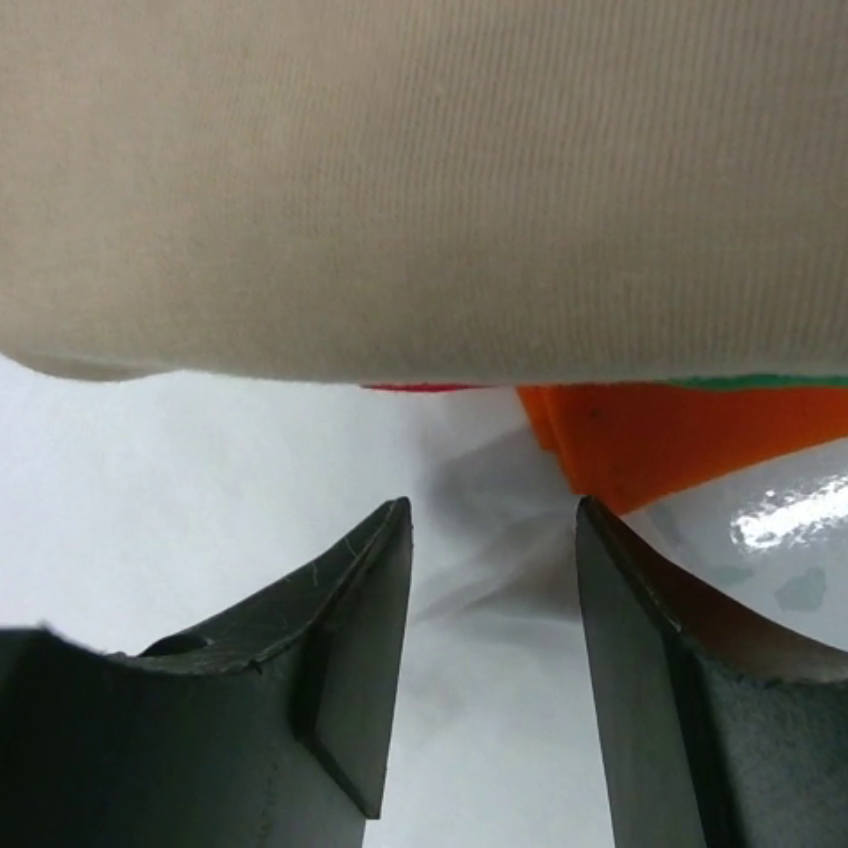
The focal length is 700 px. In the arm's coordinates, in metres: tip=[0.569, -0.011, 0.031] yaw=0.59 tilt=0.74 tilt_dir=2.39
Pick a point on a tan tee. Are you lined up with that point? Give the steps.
Tan tee: at (449, 177)
Spot straight below the gripper: (503, 503)
Offset right in the image ≈ 0.016 m (as if seen from straight overhead; perspective puts the point's pixel left of the landing spot)
Offset up in the image ≈ 0.053 m
Image right, in the arm's axes = (cos(yaw), sin(yaw)) = (cos(0.59), sin(0.59)) = (0.831, 0.556)
Image up, in the arm's axes = (-sin(yaw), cos(yaw)) = (-0.556, 0.831)
Move = offset right · image right + offset up · image up = 0.016 · (0.831, 0.556) + 0.053 · (-0.556, 0.831) = (-0.016, 0.053) m
Goal = tip + move = (0.569, -0.011) + (-0.016, 0.053) = (0.553, 0.042) m
Distance to move = √((-0.016)² + 0.053²) = 0.055 m
Lined up (within 0.02 m)? 0.055 ≥ 0.02, so no
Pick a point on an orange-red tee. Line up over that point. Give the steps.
Orange-red tee: at (714, 433)
Spot straight below the gripper: (503, 503)
Offset right in the image ≈ 0.044 m
Offset up in the image ≈ 0.021 m
Image right, in the arm's axes = (cos(yaw), sin(yaw)) = (cos(0.59), sin(0.59)) = (0.831, 0.556)
Image up, in the arm's axes = (-sin(yaw), cos(yaw)) = (-0.556, 0.831)
Move = offset right · image right + offset up · image up = 0.044 · (0.831, 0.556) + 0.021 · (-0.556, 0.831) = (0.025, 0.042) m
Goal = tip + move = (0.569, -0.011) + (0.025, 0.042) = (0.594, 0.031) m
Distance to move = √(0.025² + 0.042²) = 0.049 m
Lined up to begin with (within 0.02 m)? 0.049 ≥ 0.02, so no
